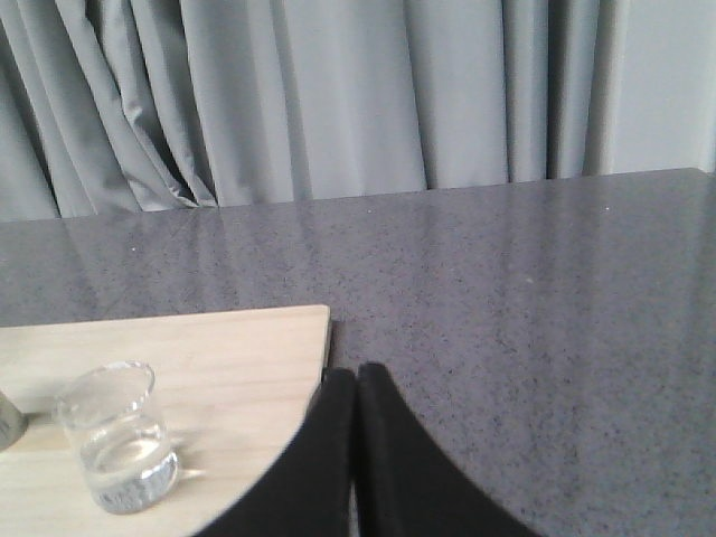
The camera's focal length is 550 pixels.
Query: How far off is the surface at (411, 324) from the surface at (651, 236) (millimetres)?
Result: Best guess: 282 millimetres.
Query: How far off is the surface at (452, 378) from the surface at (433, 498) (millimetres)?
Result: Best guess: 320 millimetres.
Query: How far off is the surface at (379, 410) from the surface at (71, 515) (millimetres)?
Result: Best guess: 267 millimetres.
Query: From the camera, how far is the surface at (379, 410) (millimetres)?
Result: It's 92 millimetres away.
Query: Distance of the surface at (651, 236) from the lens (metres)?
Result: The depth is 0.553 metres.
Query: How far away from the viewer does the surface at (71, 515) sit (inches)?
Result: Its depth is about 11.2 inches.
